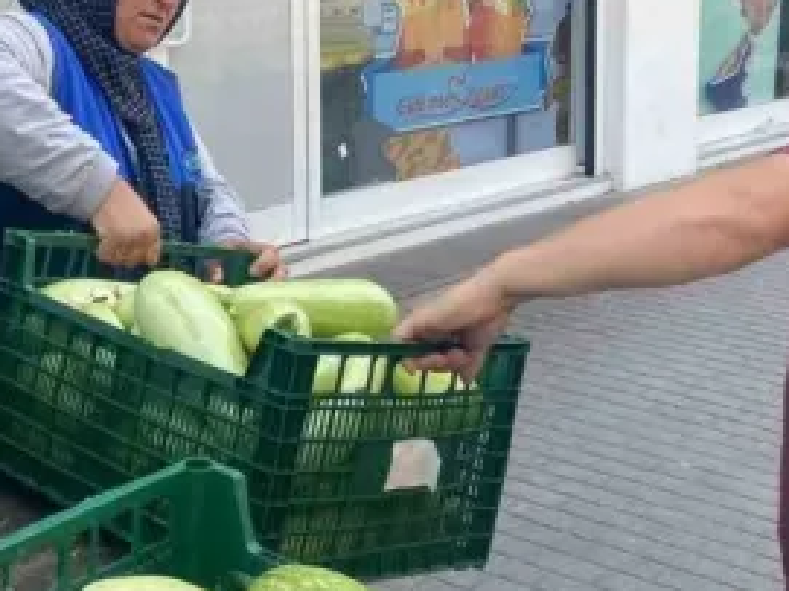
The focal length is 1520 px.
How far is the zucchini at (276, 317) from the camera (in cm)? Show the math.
Edges: (236, 331), (304, 311)
Real size ~ 10.6 cm
Size in pixels = sqrt((304 - 236)**2 + (331 - 311)**2) = 71 px
Depth = focal length * real size / size in pixels = 1520 * 10.6 / 71 = 226.9 cm
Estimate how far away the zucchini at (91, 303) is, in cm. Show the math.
Edges: (40, 291), (131, 306)
Real size ~ 14.7 cm
Size in pixels = sqrt((131 - 40)**2 + (306 - 291)**2) = 92 px
Depth = focal length * real size / size in pixels = 1520 * 14.7 / 92 = 242.9 cm
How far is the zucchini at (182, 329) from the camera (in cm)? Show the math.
Edges: (132, 316), (248, 358)
Real size ~ 18.1 cm
Size in pixels = sqrt((248 - 132)**2 + (358 - 316)**2) = 123 px
Depth = focal length * real size / size in pixels = 1520 * 18.1 / 123 = 223.7 cm
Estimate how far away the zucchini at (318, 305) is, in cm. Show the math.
Edges: (231, 305), (399, 308)
Real size ~ 25.8 cm
Size in pixels = sqrt((399 - 231)**2 + (308 - 305)**2) = 168 px
Depth = focal length * real size / size in pixels = 1520 * 25.8 / 168 = 233.4 cm
